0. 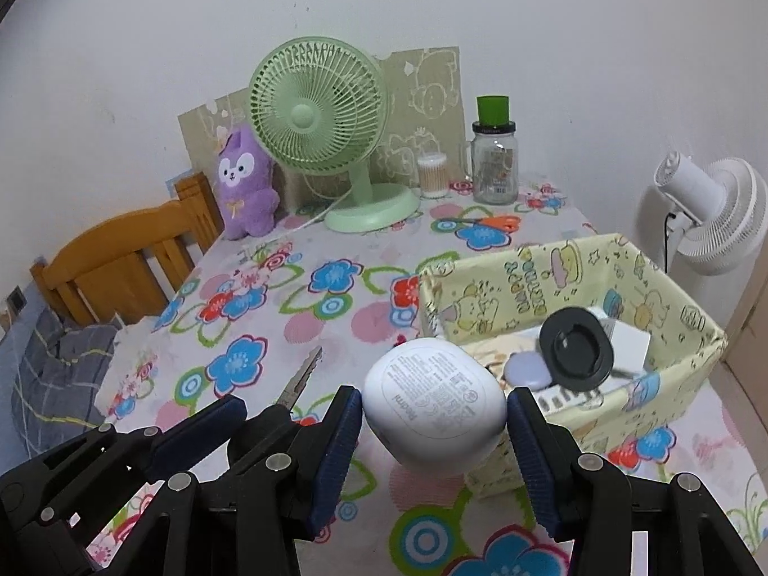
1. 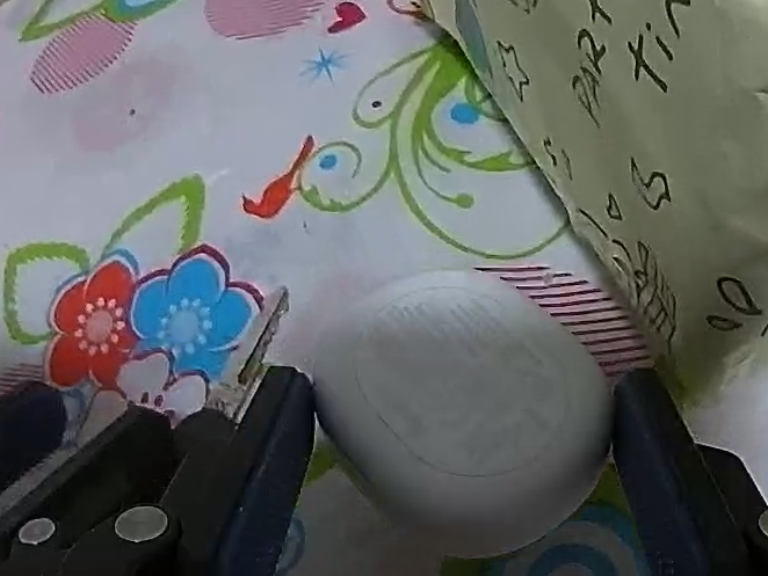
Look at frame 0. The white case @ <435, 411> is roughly 5.0 cm across.
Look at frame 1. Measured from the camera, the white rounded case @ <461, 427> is 10.8 cm away.
